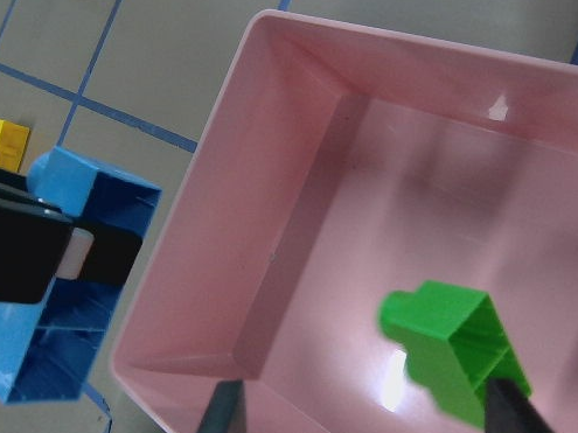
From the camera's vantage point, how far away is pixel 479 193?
330 millimetres

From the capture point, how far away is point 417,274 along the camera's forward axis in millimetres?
344

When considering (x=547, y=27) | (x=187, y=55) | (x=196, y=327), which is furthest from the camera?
(x=187, y=55)

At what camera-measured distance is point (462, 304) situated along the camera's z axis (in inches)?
8.84

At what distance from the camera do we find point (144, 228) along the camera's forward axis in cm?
24.9

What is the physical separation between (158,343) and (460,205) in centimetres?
21.5

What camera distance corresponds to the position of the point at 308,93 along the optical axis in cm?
38.5

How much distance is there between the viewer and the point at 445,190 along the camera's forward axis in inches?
13.51

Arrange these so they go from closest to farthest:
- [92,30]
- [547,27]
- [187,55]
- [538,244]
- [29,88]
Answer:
1. [538,244]
2. [547,27]
3. [187,55]
4. [92,30]
5. [29,88]

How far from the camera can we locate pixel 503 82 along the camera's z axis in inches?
9.99

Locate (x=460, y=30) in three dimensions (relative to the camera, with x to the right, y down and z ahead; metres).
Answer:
(0.117, -0.126, 0.361)

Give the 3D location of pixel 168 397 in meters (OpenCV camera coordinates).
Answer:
(-0.072, 0.108, 0.332)

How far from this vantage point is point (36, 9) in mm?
710

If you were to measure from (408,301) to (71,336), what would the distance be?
0.15 meters

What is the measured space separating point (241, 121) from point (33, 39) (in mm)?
481

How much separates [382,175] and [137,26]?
348 mm

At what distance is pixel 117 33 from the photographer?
23.45 inches

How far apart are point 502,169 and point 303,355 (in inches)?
7.22

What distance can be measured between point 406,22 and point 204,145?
6.89 inches

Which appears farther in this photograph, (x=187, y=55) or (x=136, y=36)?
(x=136, y=36)

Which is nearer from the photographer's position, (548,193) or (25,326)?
(25,326)

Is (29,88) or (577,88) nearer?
(577,88)

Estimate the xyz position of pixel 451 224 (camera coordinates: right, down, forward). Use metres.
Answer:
(0.102, 0.005, 0.337)
